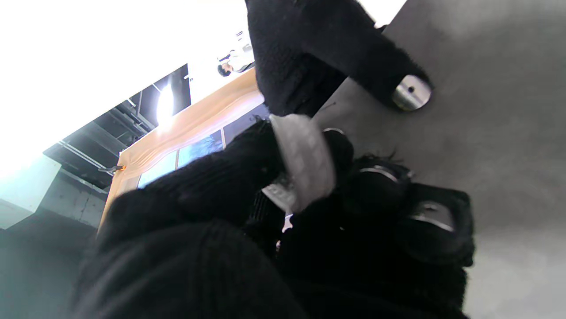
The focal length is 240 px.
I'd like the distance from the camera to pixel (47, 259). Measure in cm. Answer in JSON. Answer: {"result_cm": 200.1}
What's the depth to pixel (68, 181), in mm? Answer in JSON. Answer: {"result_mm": 2389}
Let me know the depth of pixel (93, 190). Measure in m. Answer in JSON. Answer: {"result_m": 2.606}
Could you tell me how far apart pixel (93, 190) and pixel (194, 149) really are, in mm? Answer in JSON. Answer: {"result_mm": 2402}
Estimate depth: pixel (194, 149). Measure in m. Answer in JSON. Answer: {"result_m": 0.956}
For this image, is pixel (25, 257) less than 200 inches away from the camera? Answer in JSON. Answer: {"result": true}
